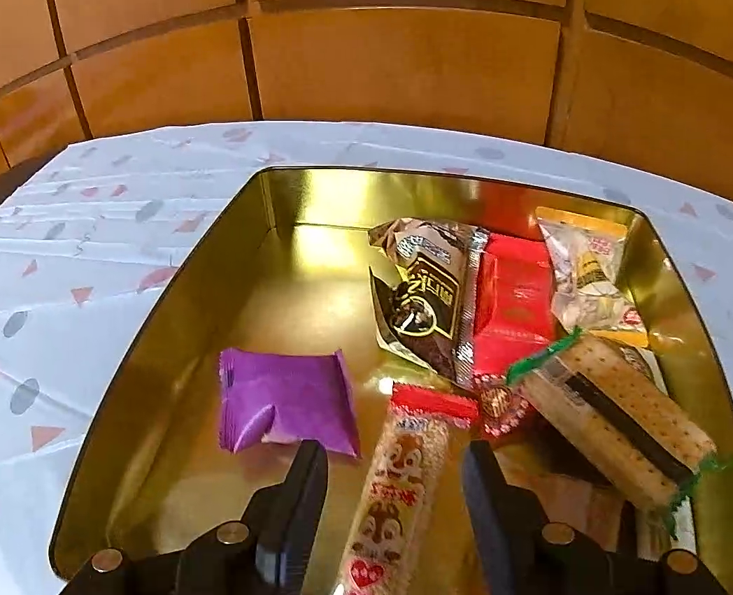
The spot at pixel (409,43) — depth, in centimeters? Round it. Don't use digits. forty-two centimetres
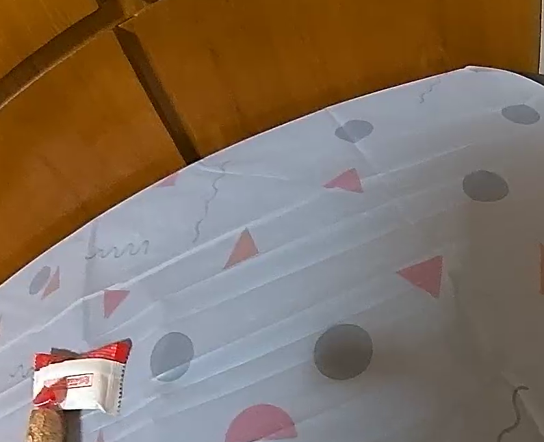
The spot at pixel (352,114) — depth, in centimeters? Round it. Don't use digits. thirty-five centimetres
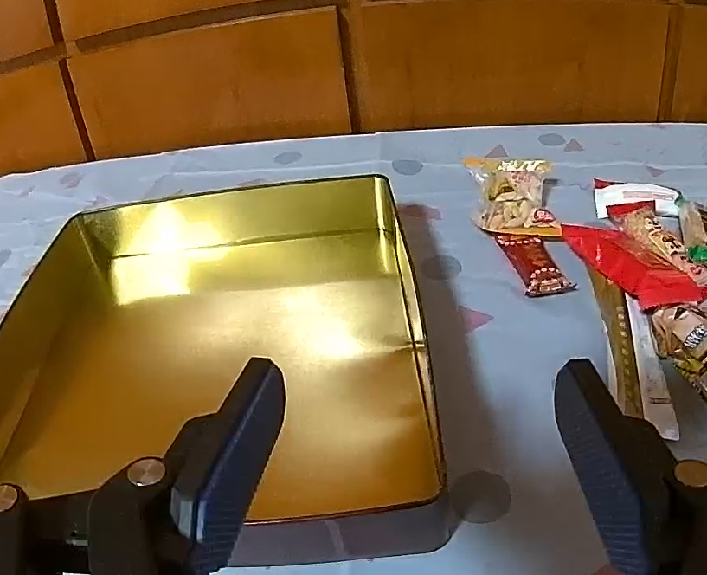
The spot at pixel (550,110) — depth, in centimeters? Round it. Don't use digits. fifty-eight centimetres
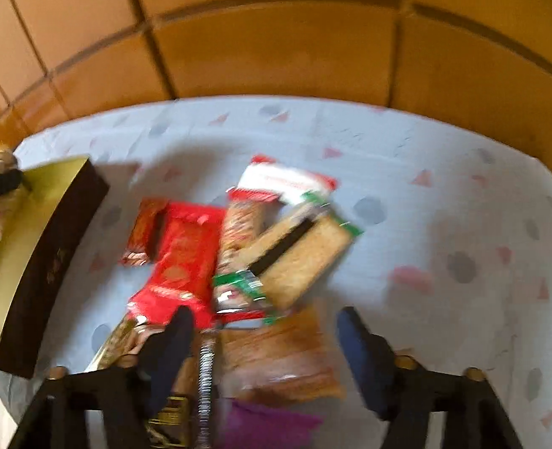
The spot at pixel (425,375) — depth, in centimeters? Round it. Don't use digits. six centimetres
